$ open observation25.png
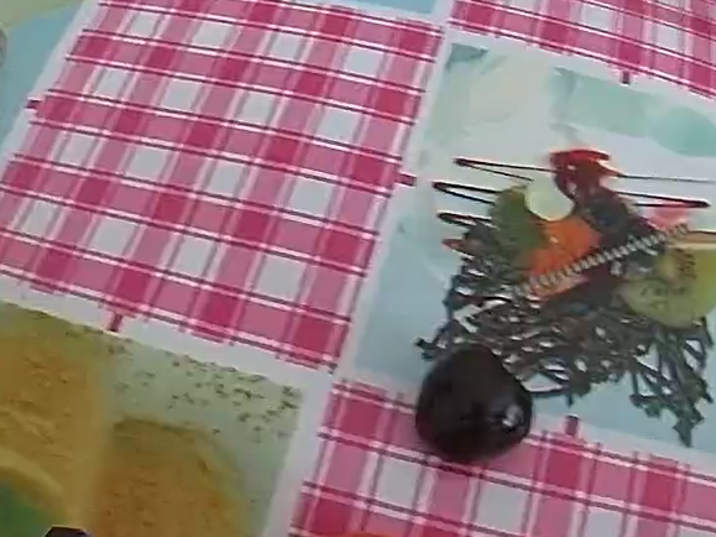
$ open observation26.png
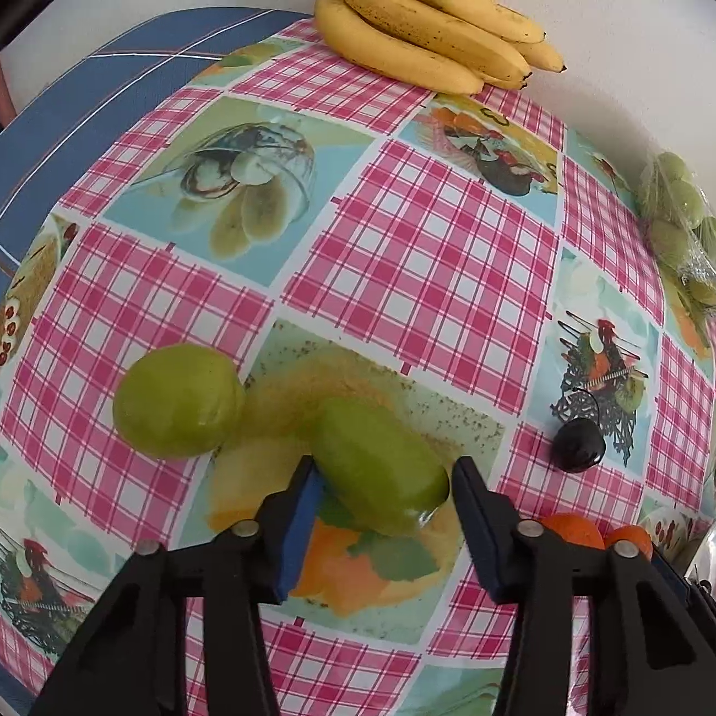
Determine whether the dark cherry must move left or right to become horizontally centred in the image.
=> left
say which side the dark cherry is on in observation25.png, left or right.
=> right
